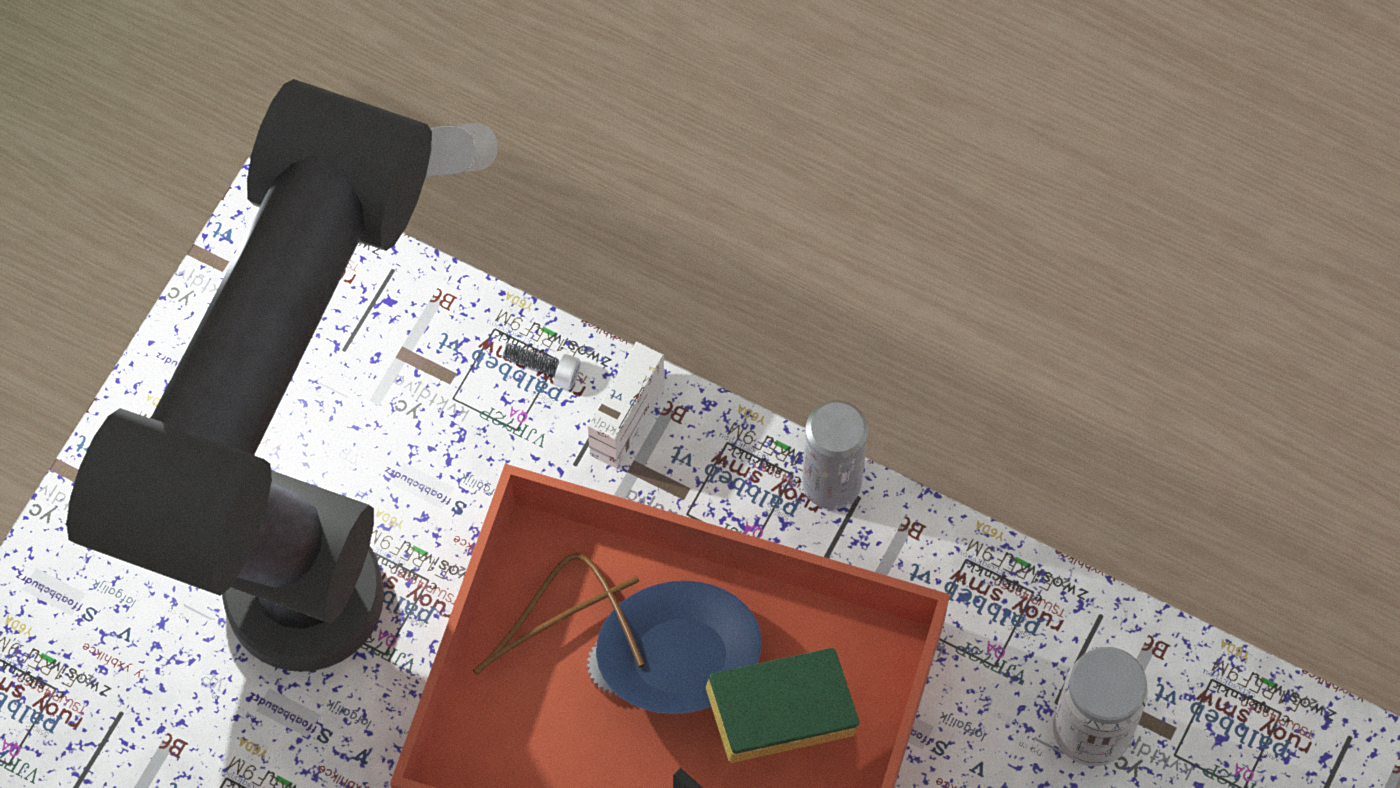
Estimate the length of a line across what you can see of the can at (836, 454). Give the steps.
Physical span ~ 5.1 cm
Edge pixels: (804, 452), (864, 457)
Apparent span = sqrt((864 - 804)**2 + (457 - 452)**2) = 60 px
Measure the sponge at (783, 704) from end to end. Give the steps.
Physical span ~ 11.7 cm
Edge pixels: (716, 719), (848, 690)
Apparent span = sqrt((848 - 716)**2 + (719 - 690)**2) = 135 px
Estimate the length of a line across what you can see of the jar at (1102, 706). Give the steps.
Physical span ~ 6.8 cm
Edge pixels: (1061, 693), (1139, 719)
Apparent span = sqrt((1139 - 1061)**2 + (719 - 693)**2) = 82 px
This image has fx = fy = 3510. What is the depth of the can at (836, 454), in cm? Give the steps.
Depth = focal length * physical span / apparent span = 3510 * 5.1 / 60 = 298.4 cm
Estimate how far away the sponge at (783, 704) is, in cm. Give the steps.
Depth = focal length * physical span / apparent span = 3510 * 11.7 / 135 = 304.2 cm
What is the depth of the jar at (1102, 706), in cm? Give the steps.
Depth = focal length * physical span / apparent span = 3510 * 6.8 / 82 = 291.1 cm
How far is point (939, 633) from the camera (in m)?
3.008
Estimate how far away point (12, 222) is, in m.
4.049
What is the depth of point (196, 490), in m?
2.492
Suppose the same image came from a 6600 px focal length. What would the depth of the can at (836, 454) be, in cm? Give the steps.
Depth = focal length * physical span / apparent span = 6600 * 5.1 / 60 = 561.0 cm
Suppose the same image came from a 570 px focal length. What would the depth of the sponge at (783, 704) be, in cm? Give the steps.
Depth = focal length * physical span / apparent span = 570 * 11.7 / 135 = 49.4 cm
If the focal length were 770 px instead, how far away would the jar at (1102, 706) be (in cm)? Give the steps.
Depth = focal length * physical span / apparent span = 770 * 6.8 / 82 = 63.9 cm
